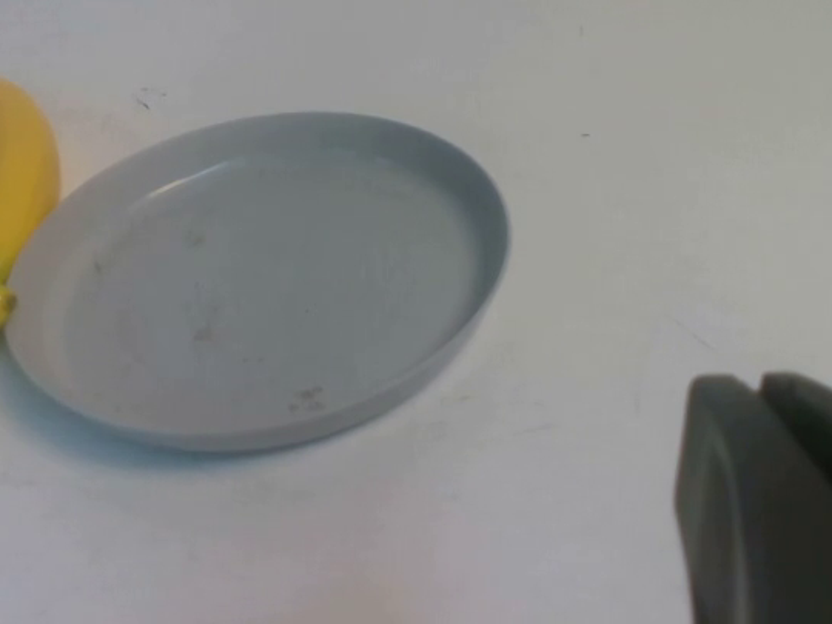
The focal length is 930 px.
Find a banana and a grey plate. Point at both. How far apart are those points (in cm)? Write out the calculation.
Banana: pixel (3, 176), depth ≈ 38.1 cm
Grey plate: pixel (256, 278), depth ≈ 36.5 cm
Gap across the image ≈ 11.2 cm
Depth gap = 38.1 − 36.5 = 1.6 cm
Straight-line distance = √(gap across the image² + depth gap²) = √(11.2² + 1.6²) = 11.3 cm
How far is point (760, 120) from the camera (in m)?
0.42
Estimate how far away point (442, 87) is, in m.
0.47
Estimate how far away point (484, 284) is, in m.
0.35
